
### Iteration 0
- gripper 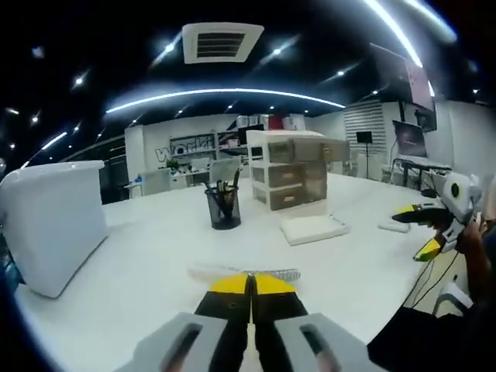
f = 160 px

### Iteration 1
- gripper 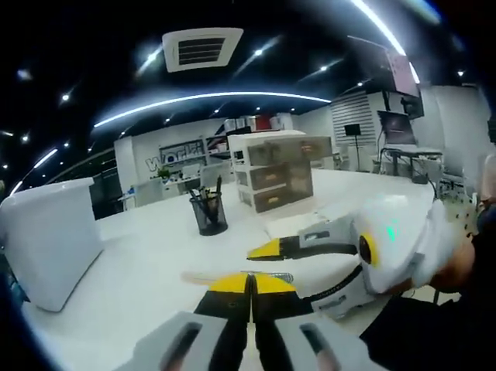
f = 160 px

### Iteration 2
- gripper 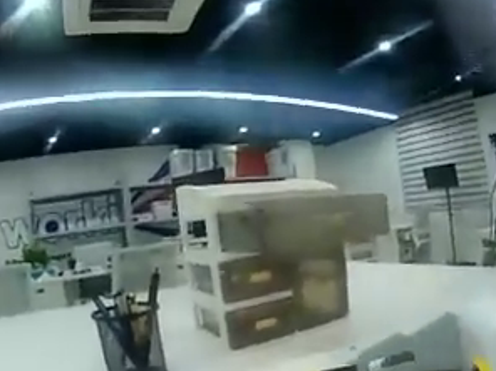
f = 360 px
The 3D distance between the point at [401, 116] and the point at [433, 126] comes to 602 mm.
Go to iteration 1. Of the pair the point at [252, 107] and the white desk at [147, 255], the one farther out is the point at [252, 107].
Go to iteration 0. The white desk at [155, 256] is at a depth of 287 mm.
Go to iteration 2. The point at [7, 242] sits 4297 mm from the camera.
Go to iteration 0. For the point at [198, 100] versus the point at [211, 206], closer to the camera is the point at [211, 206].
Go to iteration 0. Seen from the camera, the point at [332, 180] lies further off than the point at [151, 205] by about 165 mm.
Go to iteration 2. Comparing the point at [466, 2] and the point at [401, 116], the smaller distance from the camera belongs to the point at [466, 2].
